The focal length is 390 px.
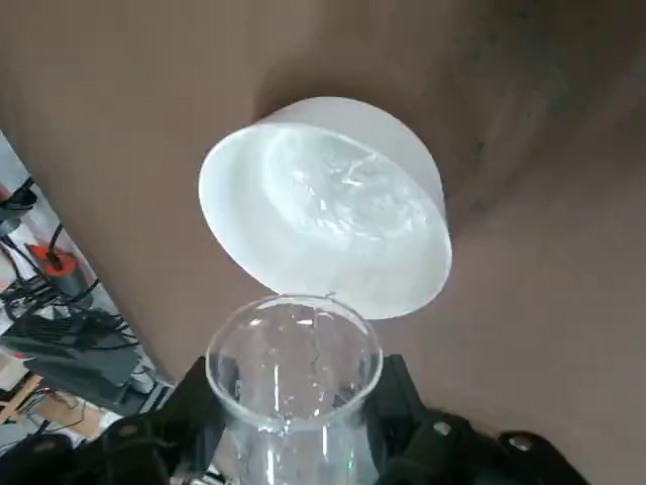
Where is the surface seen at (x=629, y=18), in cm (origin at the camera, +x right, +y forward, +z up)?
(9.2, 11.8, 6.9)

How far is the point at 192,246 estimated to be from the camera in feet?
1.016

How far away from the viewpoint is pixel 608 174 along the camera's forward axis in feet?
0.503

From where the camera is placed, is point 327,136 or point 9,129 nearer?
point 327,136

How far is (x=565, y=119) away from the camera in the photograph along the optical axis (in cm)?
14.4

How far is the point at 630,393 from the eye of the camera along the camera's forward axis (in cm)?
24.8

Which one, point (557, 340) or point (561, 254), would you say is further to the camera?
point (557, 340)

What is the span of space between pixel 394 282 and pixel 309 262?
5.4 cm

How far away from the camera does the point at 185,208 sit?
275 millimetres

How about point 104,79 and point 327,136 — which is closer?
point 327,136

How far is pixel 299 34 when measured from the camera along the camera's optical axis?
0.157 m

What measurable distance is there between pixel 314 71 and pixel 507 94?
0.256 feet

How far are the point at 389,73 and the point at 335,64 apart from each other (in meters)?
0.023

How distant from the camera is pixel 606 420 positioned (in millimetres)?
280

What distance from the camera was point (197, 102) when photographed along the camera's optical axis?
20.1cm

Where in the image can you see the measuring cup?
(292, 374)

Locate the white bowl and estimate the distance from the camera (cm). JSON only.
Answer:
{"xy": [333, 201], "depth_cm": 20.2}

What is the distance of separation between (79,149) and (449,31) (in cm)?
25.3

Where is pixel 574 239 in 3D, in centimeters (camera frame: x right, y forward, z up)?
(11.6, 18.1, 0.3)
